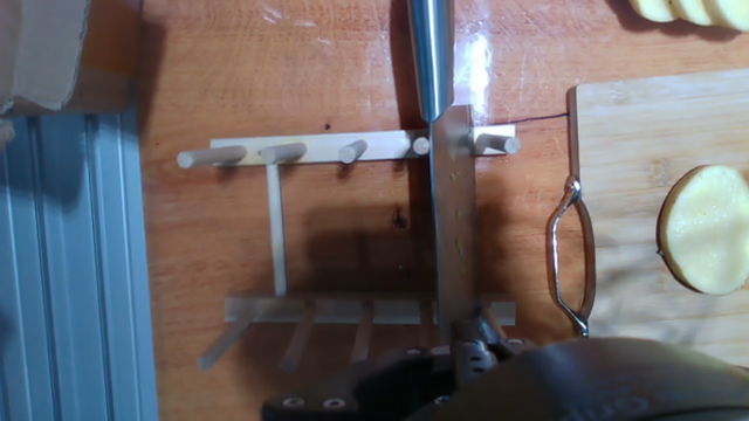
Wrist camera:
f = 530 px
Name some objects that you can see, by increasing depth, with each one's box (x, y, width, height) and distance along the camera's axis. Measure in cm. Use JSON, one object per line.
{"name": "cardboard box", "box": [0, 0, 140, 117], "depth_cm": 25.4}
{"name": "potato slice", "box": [658, 165, 91, 130], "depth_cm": 34.8}
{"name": "wooden cutting board", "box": [570, 69, 179, 297], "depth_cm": 35.7}

